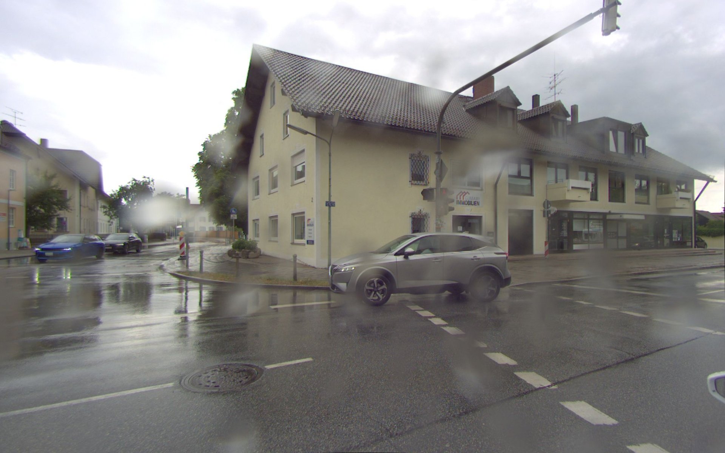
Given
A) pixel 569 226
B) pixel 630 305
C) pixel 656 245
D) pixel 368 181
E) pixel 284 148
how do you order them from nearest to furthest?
pixel 630 305
pixel 368 181
pixel 284 148
pixel 569 226
pixel 656 245

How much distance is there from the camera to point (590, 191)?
2588 cm

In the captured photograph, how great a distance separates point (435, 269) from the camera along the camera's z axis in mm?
8394

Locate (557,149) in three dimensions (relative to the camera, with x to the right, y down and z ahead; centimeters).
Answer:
(1138, -455, 2205)

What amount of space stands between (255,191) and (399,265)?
65.5 ft

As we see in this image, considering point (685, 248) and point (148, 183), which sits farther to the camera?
point (148, 183)

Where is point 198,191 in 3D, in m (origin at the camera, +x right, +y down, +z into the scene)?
(-14.71, -3.24, 32.88)

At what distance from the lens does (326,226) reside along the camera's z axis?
1529 cm

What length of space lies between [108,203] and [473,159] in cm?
6231

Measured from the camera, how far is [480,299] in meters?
8.66

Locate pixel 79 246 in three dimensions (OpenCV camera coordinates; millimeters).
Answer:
(-15314, 897, 19904)

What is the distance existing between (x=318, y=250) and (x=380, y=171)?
15.0 feet

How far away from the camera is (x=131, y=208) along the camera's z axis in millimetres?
57320

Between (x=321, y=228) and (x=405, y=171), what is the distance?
16.7ft

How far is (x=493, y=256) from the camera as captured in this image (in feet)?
28.6

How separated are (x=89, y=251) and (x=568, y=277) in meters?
24.7

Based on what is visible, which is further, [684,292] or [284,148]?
[284,148]

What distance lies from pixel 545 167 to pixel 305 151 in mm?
15567

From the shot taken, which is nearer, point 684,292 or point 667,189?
point 684,292

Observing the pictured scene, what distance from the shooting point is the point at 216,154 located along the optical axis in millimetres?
32771

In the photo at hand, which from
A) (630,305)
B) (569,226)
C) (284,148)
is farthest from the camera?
(569,226)

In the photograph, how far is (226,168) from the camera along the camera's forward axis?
31830mm

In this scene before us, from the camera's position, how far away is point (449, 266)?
8.47 metres
